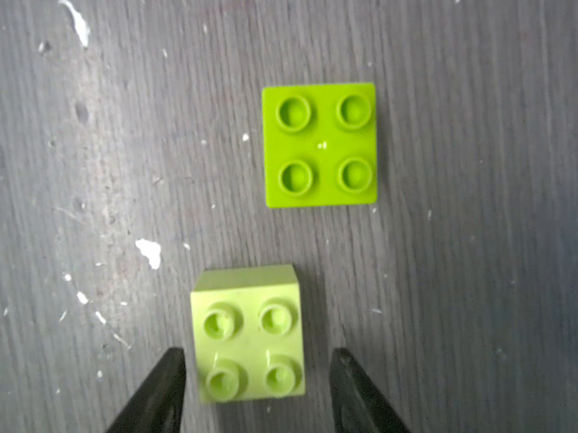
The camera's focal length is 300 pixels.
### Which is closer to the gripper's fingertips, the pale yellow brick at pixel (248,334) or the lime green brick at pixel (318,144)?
the pale yellow brick

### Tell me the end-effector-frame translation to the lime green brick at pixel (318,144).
0.013 m right, 0.061 m up, 0.018 m forward

